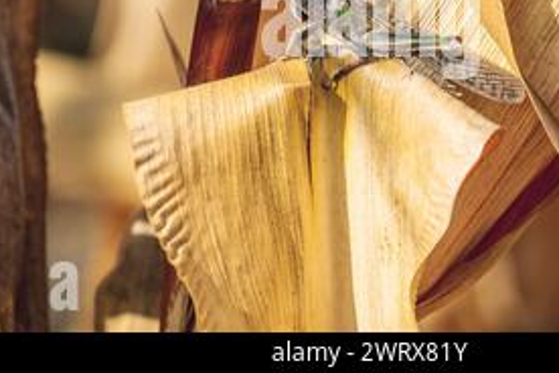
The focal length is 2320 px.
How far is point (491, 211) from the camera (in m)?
0.536
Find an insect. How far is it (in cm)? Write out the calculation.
Position in the image: (385, 41)
Edges: (292, 11), (523, 92)
Apparent span = sqrt((523 - 292)^2 + (92 - 11)^2) = 245 px
Physical span: about 5.3 cm
Depth = focal length * physical span / apparent span = 2320 * 5.3 / 245 = 50.2 cm
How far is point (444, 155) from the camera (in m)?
0.471
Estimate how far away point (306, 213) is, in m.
0.496
